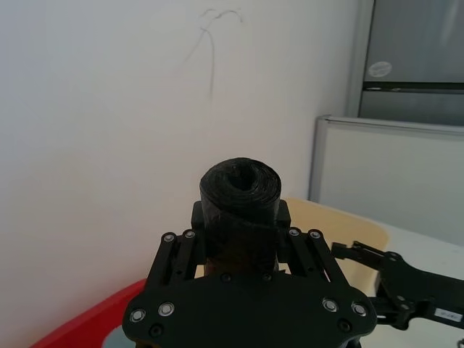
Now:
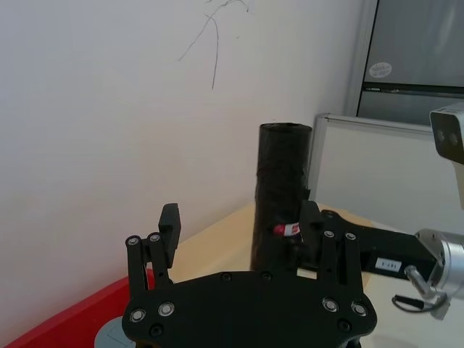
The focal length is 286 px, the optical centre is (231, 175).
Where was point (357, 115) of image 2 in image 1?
[358, 115]
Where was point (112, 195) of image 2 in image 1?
[117, 203]
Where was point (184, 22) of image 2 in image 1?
[179, 36]
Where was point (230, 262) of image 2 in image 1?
hidden
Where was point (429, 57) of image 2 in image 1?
[429, 55]
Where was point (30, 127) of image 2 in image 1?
[38, 143]
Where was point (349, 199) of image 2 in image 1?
[353, 198]
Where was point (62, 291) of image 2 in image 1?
[72, 296]
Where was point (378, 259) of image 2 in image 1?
moved
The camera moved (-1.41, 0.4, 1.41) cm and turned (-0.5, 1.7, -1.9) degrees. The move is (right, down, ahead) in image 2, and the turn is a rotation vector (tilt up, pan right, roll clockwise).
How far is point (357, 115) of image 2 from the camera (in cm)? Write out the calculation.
In image 1: (358, 115)
Lens distortion: small
Corrected for the turn = (358, 115) rotated by (0.5, -1.7, 1.9) degrees = (350, 117)
Parallax in x = 350 - 357 = -7 px, too small to triangulate
Depth by eye ≈ 97.2 cm
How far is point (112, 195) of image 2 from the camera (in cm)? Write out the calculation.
In image 1: (117, 203)
Lens distortion: small
Corrected for the turn = (117, 203) rotated by (0.5, -1.7, 1.9) degrees = (106, 197)
Parallax in x = 106 - 112 = -6 px, too small to triangulate
Depth by eye ≈ 37.1 cm
